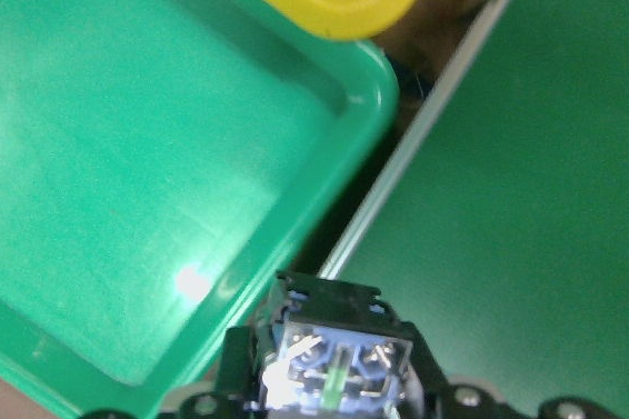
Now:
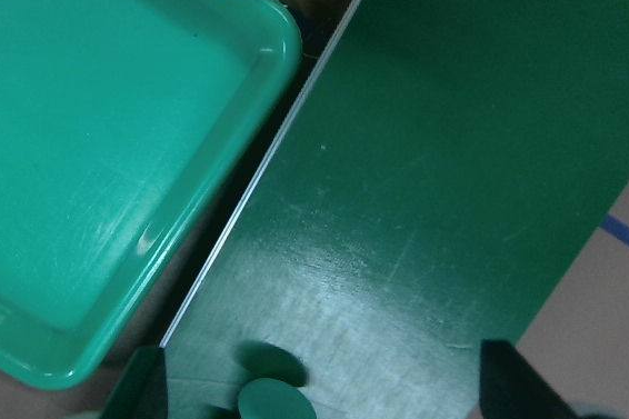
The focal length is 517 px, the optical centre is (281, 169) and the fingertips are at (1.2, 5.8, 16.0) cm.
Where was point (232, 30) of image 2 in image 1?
[323, 75]
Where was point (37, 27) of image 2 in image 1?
[122, 69]
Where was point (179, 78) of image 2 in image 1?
[263, 125]
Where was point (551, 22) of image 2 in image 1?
out of view
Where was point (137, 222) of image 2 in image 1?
[213, 273]
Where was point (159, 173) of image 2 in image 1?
[237, 224]
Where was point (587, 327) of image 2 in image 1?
out of view
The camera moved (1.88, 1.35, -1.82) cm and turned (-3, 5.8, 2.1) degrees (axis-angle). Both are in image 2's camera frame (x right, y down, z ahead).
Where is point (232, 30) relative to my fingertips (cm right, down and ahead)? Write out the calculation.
Match in image 1: (323, 75)
Lens distortion: small
Corrected for the turn = (323, 75) rotated by (3, -5.8, -2.1) degrees = (267, 46)
Shift in x = 267 - 232 = 35 px
Pixels from centre = 267 - 281 = -14 px
Depth = (focal length · move right - pixels from centre · move ahead) / shift = (517 · 1.88 - (-14) · (-1.82)) / 35 = (971.96 - 25.48) / 35 = 946.48 / 35 = 27.0 cm
Right of the camera = (x - centre x) · depth / focal length = (232 - 281) · 27.0 / 517 = -2.6 cm
Down from the camera = (y - centre y) · depth / focal length = (30 - 169) · 27.0 / 517 = -7.3 cm
From the fingertips = (right, down, depth) - fingertips = (-2.6, -7.3, 27.0) - (1.2, 5.8, 16.0) = (-3.8, -13.1, 11.0) cm
Would the fingertips close on that exact spot? no
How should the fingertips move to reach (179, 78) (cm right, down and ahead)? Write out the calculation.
Match in image 1: (263, 125)
Lens distortion: small
Corrected for the turn = (263, 125) rotated by (3, -5.8, -2.1) degrees = (208, 99)
Shift in x = 208 - 179 = 29 px
Pixels from centre = 208 - 281 = -73 px
Depth = (focal length · move right - pixels from centre · move ahead) / shift = (517 · 1.88 - (-73) · (-1.82)) / 29 = (971.96 - 132.86) / 29 = 839.1 / 29 = 28.9 cm
Right of the camera = (x - centre x) · depth / focal length = (179 - 281) · 28.9 / 517 = -5.7 cm
Down from the camera = (y - centre y) · depth / focal length = (78 - 169) · 28.9 / 517 = -5.1 cm
From the fingertips = (right, down, depth) - fingertips = (-5.7, -5.1, 28.9) - (1.2, 5.8, 16.0) = (-6.9, -10.9, 12.9) cm
Would the fingertips close on that exact spot? no
